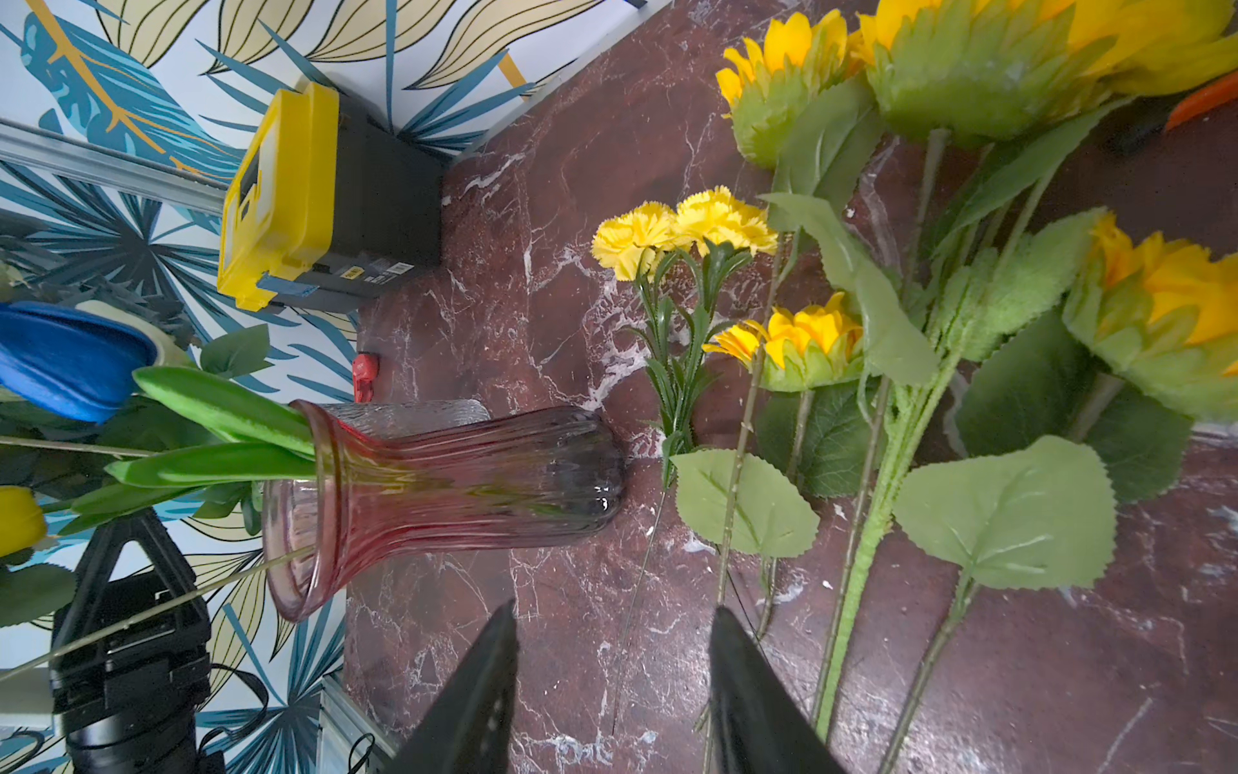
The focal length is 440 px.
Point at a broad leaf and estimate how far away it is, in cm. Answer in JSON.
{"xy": [900, 356], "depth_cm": 18.6}
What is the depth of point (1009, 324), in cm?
19.9
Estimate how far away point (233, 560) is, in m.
0.68
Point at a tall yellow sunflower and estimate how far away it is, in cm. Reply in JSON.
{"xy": [776, 79], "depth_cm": 22.5}
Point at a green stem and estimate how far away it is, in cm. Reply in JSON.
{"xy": [964, 592], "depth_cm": 20.4}
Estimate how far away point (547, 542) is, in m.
0.31
